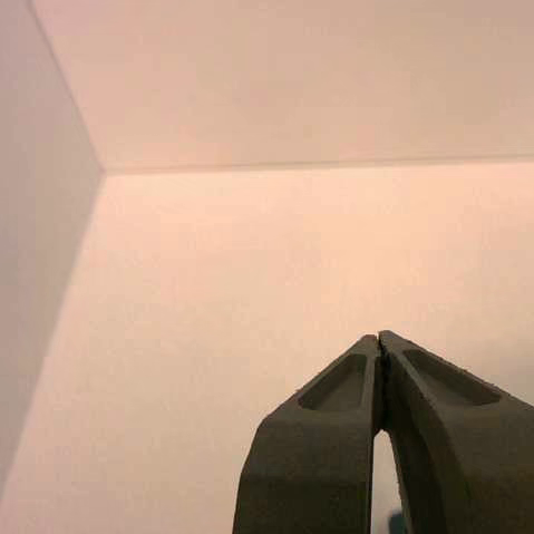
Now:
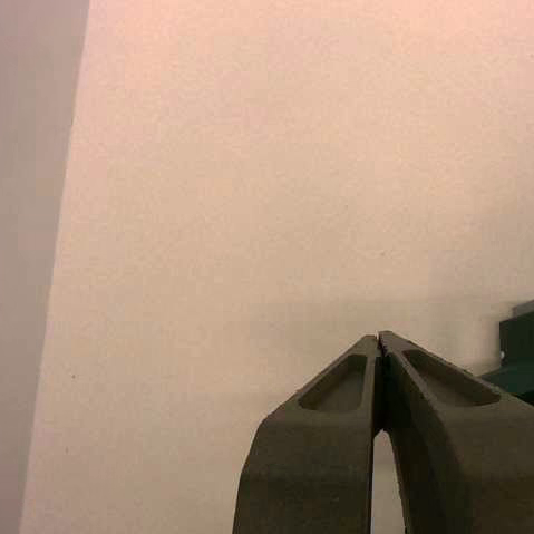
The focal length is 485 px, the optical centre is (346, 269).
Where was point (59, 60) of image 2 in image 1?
[48, 272]
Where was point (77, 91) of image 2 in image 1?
[58, 295]
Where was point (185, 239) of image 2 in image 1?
[140, 412]
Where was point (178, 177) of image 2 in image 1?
[139, 360]
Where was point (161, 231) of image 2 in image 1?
[119, 407]
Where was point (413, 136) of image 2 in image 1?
[336, 315]
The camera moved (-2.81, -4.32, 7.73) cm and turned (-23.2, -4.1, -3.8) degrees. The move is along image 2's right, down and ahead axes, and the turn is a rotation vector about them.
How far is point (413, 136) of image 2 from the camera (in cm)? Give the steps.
In image 1: (336, 315)
Lens distortion: small
Corrected for the turn = (336, 315) rotated by (23.2, 4.1, 3.8) degrees = (375, 114)
Shift in x = 375 - 413 = -38 px
Pixels from centre = 375 - 346 = 29 px
Depth = (focal length * move right - pixels from centre * move ahead) / shift = (485 * (-2.81) - 29 * 7.73) / (-38) = (-1362.85 - 224.17) / (-38) = -1587.02 / (-38) = 41.8 cm
